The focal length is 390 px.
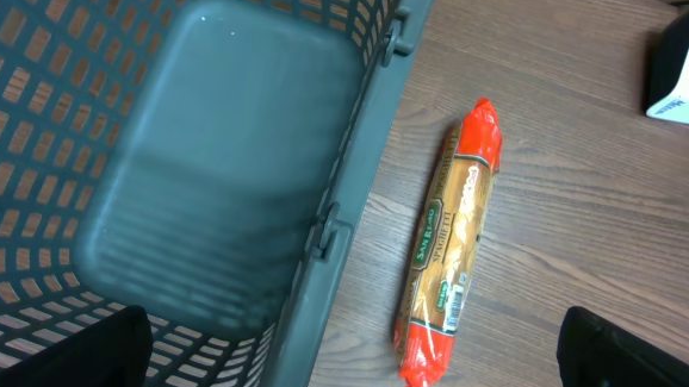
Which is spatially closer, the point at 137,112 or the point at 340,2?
the point at 340,2

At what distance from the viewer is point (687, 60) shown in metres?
0.42

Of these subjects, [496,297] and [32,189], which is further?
[496,297]

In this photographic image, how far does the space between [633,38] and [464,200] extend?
1.135ft

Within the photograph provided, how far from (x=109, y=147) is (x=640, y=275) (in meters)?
0.62

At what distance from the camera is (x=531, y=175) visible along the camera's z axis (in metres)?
0.47

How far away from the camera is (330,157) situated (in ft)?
1.43

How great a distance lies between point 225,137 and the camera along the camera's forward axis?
0.44 meters

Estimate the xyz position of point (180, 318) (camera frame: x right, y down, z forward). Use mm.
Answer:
(-172, 132, 408)

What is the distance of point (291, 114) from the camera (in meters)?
0.44

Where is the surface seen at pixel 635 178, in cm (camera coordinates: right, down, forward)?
(36.2, -1.9, 47.1)

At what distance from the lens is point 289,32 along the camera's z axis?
45.5 cm

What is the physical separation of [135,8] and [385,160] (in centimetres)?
30.0

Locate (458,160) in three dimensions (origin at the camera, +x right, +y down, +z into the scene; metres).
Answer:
(0.122, -0.036, 0.412)

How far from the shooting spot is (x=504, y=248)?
1.485ft

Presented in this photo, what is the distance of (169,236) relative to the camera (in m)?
0.42

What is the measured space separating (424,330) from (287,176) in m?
0.21

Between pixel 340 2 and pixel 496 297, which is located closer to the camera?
pixel 340 2

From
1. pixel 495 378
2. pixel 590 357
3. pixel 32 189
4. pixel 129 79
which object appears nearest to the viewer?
pixel 590 357

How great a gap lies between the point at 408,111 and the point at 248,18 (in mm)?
220

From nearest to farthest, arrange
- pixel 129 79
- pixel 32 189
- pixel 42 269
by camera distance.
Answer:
pixel 32 189
pixel 42 269
pixel 129 79

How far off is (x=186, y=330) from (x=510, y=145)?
1.388 ft

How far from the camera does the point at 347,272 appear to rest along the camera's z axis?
441mm
